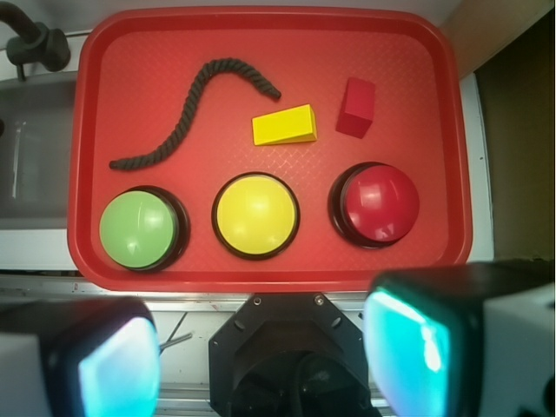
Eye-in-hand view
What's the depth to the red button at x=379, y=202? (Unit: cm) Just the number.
26.7
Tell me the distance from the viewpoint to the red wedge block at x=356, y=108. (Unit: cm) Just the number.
29.1
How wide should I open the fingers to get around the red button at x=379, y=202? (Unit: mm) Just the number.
73
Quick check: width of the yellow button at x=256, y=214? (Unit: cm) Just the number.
8.1
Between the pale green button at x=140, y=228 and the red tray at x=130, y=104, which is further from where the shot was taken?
red tray
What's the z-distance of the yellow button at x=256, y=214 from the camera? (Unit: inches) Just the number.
10.3
